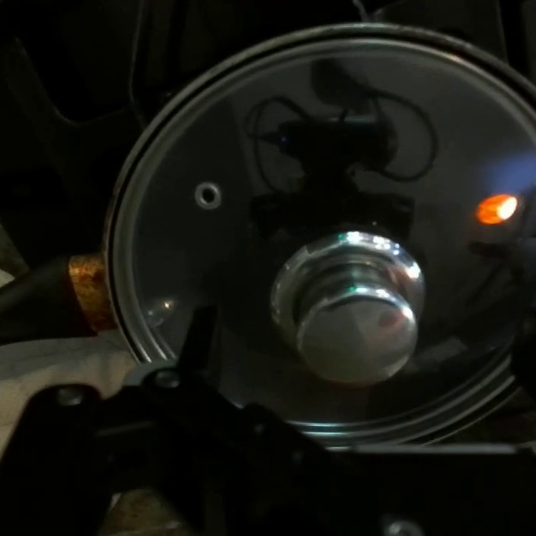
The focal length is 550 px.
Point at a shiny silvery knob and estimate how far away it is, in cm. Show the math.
Position in the image: (349, 284)
Edge pixels: (333, 380), (358, 232)
Span in pixels = sqrt((358 - 333)**2 + (380 - 232)**2) = 150 px
Real span ~ 5.7 cm
Distance = focal length * real span / span in pixels = 550 * 5.7 / 150 = 20.9 cm
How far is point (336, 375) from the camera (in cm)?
20.5
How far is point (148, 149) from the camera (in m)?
0.200
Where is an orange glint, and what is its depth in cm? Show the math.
Position in the image: (498, 207)
Edge pixels: (476, 209), (516, 209)
Span in pixels = 516 - 476 = 40 px
Real span ~ 1.6 cm
Distance = focal length * real span / span in pixels = 550 * 1.6 / 40 = 22.0 cm
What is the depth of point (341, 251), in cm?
20.8
